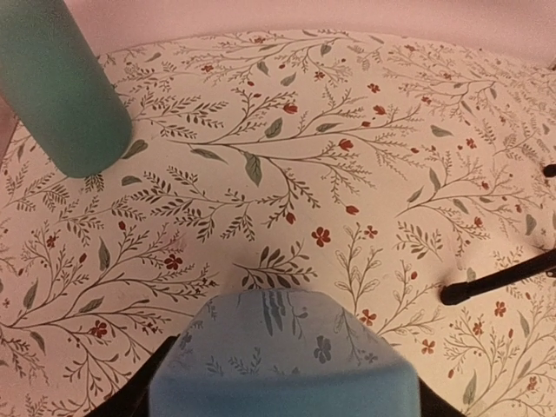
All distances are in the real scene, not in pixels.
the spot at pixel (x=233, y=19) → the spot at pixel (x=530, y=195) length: 18.8 in
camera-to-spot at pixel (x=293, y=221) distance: 10.1 in
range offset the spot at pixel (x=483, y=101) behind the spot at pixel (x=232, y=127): 1.9 in
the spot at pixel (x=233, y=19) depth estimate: 14.8 in
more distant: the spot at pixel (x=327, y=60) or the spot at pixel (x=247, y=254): the spot at pixel (x=327, y=60)
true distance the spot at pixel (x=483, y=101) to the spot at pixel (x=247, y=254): 15.9 in
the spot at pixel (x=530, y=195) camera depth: 11.0 in
